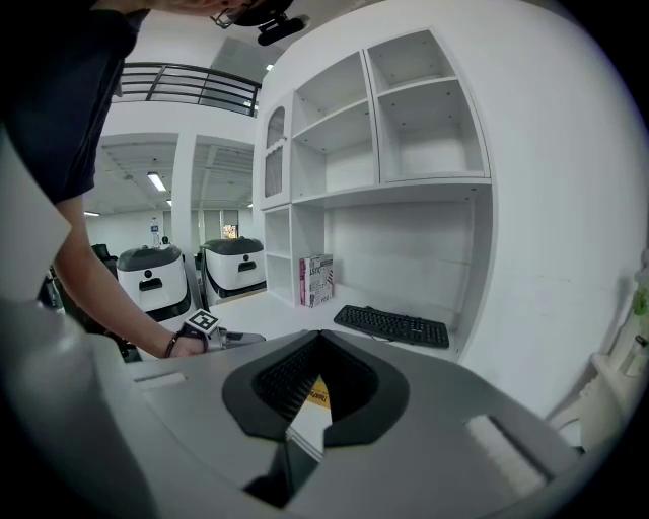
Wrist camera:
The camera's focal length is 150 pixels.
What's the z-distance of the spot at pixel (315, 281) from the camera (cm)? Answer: 72.9 centimetres
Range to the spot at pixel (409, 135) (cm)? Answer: 48.8 centimetres
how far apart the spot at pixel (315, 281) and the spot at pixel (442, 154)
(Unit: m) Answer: 0.765 metres
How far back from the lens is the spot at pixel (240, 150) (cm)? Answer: 180.4 centimetres
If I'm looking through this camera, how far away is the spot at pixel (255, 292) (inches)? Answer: 38.1 inches
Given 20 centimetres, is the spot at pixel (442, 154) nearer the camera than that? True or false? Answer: false
